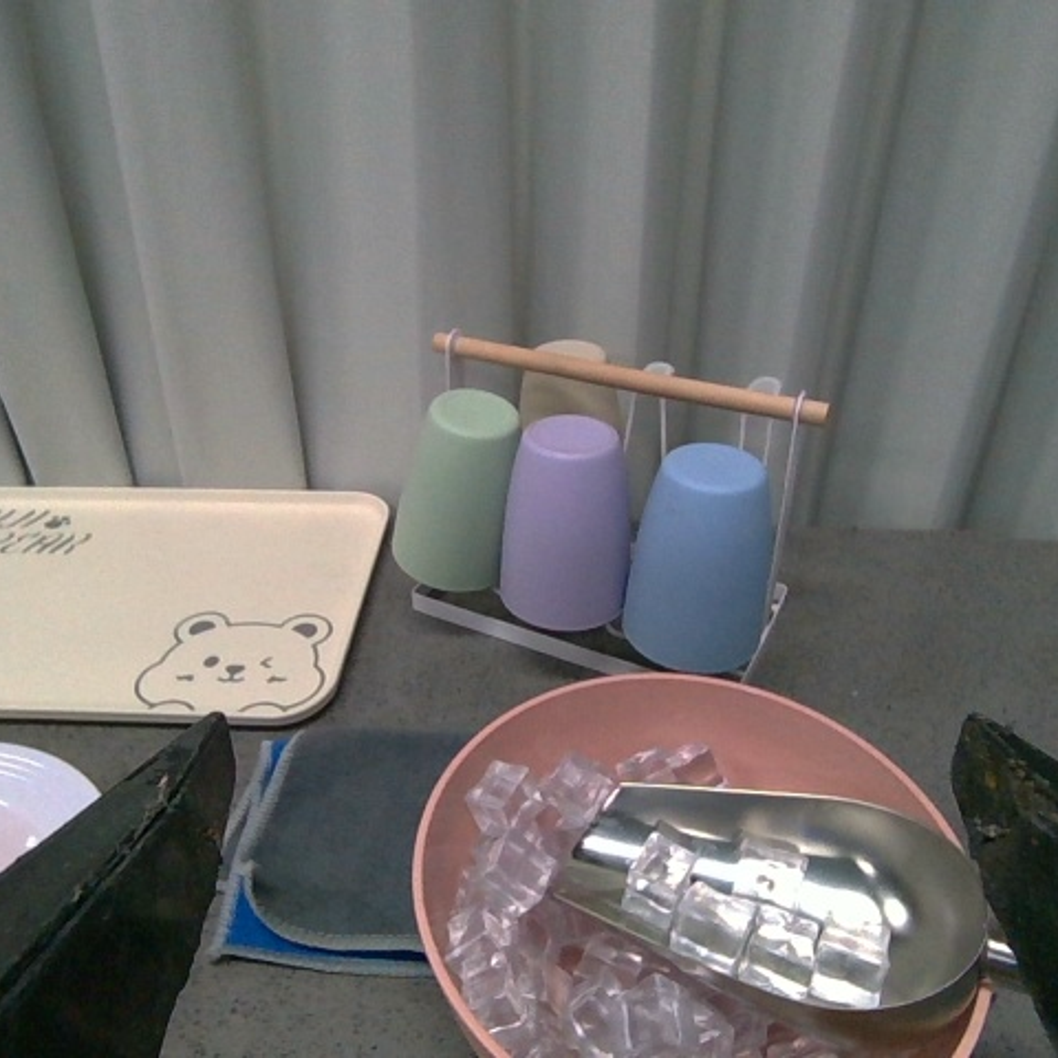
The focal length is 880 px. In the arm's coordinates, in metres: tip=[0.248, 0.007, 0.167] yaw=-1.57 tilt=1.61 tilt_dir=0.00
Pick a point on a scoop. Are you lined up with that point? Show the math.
Scoop: pixel (871, 858)
Spot straight below the gripper: below the picture
Error right in the picture: about 0.117 m
Error up in the picture: about 0.144 m
Picture right, in the arm's axes = (cos(yaw), sin(yaw)) = (cos(-1.57), sin(-1.57)) = (0.001, -1.000)
Picture up, in the arm's axes = (-sin(yaw), cos(yaw)) = (1.000, 0.001)
Move = error right * picture right + error up * picture up = 0.117 * (0.001, -1.000) + 0.144 * (1.000, 0.001) = (0.144, -0.117) m
Target = tip + move = (0.248, 0.007) + (0.144, -0.117) = (0.392, -0.110) m
Distance to move = sqrt(0.144^2 + (-0.117)^2) = 0.186 m
Lined up (within 0.02 m)? 0.186 >= 0.02, so no
